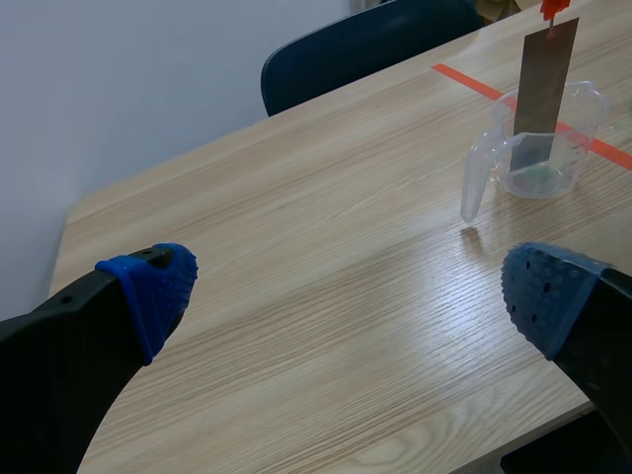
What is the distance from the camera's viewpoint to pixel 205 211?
53.9 centimetres

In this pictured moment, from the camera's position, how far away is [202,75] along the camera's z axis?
861mm

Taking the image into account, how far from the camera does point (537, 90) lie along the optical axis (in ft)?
1.106

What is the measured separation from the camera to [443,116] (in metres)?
0.549

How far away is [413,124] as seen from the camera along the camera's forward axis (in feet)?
1.816

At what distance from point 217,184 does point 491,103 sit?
410 mm

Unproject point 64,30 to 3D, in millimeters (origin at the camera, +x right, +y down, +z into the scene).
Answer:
(-407, -344, 614)

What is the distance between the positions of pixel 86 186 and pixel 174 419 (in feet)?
1.660

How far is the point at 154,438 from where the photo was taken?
33.3 cm

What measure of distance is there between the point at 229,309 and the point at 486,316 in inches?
9.88

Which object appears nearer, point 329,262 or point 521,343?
point 521,343

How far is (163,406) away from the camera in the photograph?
35.2 cm

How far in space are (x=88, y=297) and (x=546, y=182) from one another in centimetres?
41.4

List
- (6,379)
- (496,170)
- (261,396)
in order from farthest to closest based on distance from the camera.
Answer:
(496,170)
(261,396)
(6,379)

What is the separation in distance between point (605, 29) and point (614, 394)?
0.741m

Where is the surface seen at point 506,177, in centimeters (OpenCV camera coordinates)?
(19.3, -7.0, 39.8)

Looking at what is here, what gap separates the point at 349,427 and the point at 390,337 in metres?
0.084

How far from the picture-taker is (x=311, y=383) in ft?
1.090

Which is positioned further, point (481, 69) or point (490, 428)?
point (481, 69)

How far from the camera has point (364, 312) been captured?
0.366 m

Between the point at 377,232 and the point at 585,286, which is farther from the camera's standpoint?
the point at 377,232

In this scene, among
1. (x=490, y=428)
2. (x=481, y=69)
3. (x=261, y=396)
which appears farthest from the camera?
(x=481, y=69)

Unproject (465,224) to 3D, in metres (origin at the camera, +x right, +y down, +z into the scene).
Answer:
(0.153, -0.021, 0.405)
